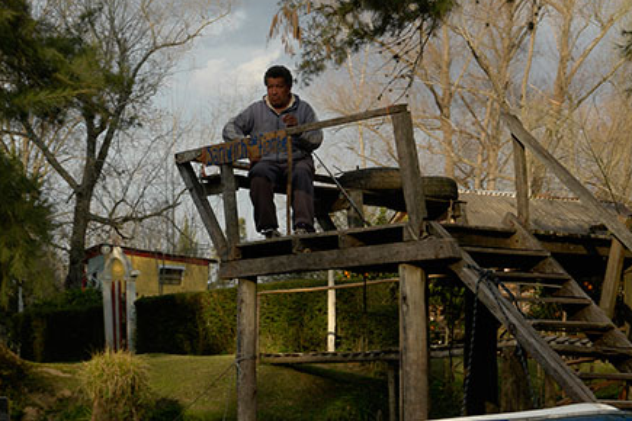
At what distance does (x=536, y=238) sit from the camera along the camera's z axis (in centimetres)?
965

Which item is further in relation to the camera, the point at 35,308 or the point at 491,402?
the point at 35,308

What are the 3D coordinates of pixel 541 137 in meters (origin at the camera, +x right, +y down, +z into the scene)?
(6.95, -2.26, 33.59)

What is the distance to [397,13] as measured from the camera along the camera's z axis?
12.5 meters

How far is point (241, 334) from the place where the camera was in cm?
1048

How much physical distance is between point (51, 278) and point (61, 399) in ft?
8.69

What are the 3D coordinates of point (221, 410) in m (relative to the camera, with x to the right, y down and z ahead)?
(-1.34, 2.84, 15.56)

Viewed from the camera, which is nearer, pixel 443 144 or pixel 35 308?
pixel 35 308

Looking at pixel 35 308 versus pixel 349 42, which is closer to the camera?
pixel 349 42

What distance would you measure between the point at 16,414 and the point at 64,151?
2011 centimetres

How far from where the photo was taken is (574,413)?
248 inches

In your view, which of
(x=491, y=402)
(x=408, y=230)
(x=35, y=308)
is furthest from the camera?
(x=35, y=308)

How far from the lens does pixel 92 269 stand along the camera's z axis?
34.5m

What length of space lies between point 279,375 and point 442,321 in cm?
331

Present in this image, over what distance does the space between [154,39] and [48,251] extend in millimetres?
18175

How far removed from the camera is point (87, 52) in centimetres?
1489

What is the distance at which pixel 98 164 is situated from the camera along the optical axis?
31.6 metres

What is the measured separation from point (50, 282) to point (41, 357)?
1285 cm

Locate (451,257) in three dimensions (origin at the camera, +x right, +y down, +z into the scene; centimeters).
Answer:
(104, 36, 843)

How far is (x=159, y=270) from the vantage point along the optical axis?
33.8m

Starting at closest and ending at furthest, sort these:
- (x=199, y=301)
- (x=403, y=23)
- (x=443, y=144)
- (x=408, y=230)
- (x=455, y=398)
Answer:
(x=408, y=230) → (x=403, y=23) → (x=455, y=398) → (x=199, y=301) → (x=443, y=144)

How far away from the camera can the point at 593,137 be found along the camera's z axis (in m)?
34.7

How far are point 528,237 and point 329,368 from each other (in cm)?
885
